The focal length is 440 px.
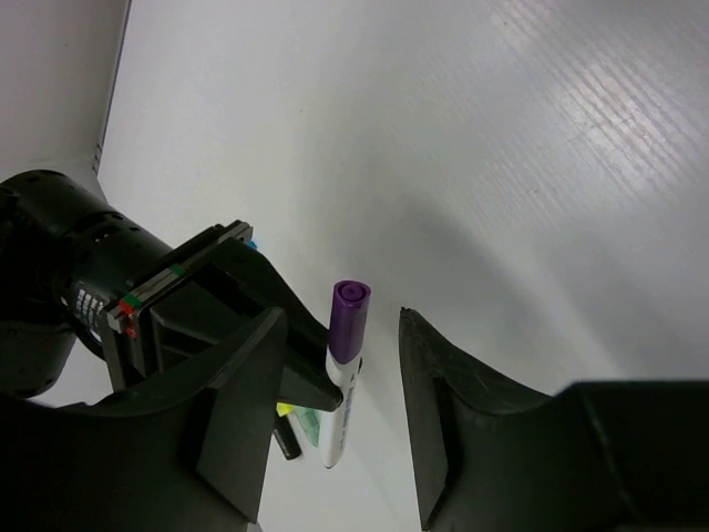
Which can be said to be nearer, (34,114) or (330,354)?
(330,354)

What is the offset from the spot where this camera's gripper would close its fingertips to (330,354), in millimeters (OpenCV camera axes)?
(-3, 13, 5)

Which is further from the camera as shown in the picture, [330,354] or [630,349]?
[630,349]

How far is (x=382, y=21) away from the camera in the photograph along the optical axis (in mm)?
291

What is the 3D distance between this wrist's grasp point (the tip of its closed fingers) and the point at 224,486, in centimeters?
7.1

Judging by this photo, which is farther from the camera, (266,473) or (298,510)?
(266,473)

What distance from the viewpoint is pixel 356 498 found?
1.411 ft

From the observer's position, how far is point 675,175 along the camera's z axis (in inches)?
7.93

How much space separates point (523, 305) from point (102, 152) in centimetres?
77.8

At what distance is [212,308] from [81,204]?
11.0 centimetres

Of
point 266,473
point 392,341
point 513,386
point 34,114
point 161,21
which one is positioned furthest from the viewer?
point 34,114

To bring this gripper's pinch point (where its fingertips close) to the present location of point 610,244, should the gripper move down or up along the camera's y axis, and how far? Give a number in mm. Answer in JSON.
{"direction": "up", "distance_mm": 30}

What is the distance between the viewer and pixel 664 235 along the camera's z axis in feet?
0.688

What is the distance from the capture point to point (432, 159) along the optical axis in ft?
0.944

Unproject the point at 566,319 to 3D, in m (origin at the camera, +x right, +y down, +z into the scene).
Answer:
(0.121, 0.031, 0.251)

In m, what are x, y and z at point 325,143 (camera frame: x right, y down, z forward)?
(-0.027, -0.100, 0.353)

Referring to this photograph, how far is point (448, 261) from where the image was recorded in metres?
0.297

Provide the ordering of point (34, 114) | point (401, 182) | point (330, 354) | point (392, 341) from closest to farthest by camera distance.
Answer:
point (330, 354) < point (401, 182) < point (392, 341) < point (34, 114)

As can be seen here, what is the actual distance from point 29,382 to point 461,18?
1.058 ft

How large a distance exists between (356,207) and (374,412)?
7.10 inches

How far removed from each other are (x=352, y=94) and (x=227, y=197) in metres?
0.209

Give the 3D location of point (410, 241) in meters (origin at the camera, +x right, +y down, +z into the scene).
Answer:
(0.037, -0.018, 0.316)

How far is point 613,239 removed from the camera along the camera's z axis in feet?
0.739

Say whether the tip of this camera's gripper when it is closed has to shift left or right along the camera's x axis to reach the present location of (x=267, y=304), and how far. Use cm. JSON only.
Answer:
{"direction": "left", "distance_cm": 3.1}

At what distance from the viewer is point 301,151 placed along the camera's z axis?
0.373 meters

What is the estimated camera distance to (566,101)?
0.741 feet

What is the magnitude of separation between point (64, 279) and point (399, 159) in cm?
21.3
